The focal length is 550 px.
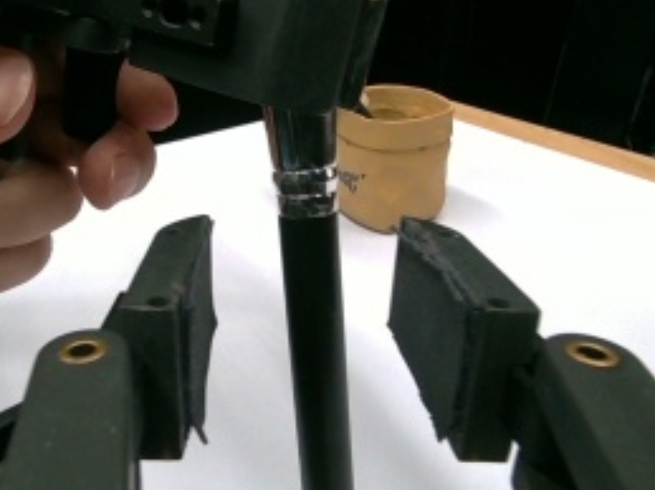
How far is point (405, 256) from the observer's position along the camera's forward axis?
0.099m

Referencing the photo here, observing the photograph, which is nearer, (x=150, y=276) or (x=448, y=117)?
(x=150, y=276)

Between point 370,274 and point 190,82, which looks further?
point 370,274

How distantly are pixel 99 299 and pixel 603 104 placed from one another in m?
1.477

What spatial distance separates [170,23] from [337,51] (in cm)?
2.8

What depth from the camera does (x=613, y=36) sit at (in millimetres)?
1370

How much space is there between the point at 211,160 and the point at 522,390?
435mm

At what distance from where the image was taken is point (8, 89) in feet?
0.341

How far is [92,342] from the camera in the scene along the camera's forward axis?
0.222 ft

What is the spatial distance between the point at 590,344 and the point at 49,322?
0.280m

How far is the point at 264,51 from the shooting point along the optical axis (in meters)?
0.086

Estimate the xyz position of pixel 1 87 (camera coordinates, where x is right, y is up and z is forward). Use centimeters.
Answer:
(-6.6, 3.2, 10.3)

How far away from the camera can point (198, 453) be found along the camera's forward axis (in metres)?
0.214

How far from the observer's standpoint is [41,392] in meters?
0.058

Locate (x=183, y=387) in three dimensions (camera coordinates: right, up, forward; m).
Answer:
(-0.021, -0.020, 0.076)

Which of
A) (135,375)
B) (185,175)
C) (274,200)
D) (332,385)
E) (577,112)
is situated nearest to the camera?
(135,375)

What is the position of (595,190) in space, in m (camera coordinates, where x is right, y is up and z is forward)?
(0.190, 0.039, 0.420)

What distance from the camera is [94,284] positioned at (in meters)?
0.313

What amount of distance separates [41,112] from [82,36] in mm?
71

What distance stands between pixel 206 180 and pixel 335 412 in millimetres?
350

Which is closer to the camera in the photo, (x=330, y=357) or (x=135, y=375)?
(x=135, y=375)

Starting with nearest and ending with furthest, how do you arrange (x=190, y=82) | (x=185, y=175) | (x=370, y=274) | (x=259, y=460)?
(x=190, y=82), (x=259, y=460), (x=370, y=274), (x=185, y=175)

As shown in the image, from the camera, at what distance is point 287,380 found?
0.250 meters
